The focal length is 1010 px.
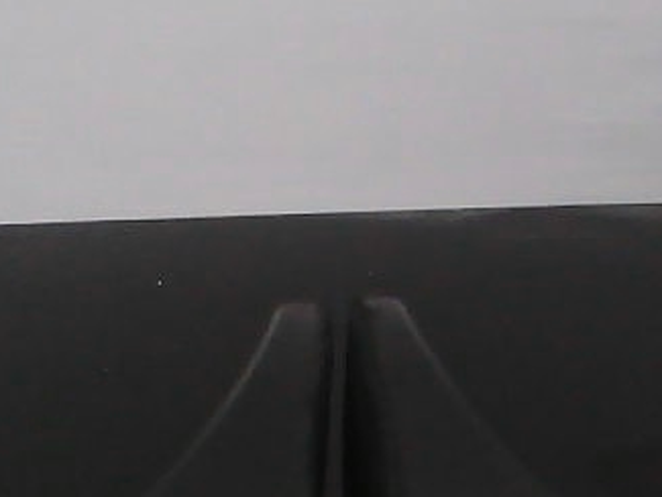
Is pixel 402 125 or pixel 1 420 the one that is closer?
pixel 1 420

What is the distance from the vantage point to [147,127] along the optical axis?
832 mm

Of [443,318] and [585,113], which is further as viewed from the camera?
[585,113]

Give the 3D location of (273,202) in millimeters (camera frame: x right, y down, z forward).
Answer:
(-49, -39, 868)

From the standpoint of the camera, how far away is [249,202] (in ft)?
2.84

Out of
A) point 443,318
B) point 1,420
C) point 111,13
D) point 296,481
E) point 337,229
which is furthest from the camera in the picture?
point 337,229

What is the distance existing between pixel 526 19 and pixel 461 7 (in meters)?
0.06

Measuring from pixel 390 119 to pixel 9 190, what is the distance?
1.065ft

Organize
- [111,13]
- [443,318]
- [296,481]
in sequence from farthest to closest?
[111,13]
[443,318]
[296,481]

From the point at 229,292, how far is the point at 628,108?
0.38 meters

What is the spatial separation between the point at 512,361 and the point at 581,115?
0.927 ft

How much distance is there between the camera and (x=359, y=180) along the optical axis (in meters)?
0.87

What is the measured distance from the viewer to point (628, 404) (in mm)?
627

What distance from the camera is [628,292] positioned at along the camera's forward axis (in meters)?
0.75

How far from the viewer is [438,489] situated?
3.23 inches

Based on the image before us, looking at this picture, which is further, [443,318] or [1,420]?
[443,318]

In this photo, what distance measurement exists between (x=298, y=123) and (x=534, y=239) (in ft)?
0.71

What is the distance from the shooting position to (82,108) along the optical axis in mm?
822

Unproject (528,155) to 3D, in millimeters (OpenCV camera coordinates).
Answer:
(171, -80, 871)

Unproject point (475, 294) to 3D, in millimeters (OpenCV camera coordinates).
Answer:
(106, 33, 748)

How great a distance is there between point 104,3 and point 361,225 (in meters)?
0.28

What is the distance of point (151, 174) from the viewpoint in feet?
2.79

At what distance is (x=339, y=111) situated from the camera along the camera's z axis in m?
0.84
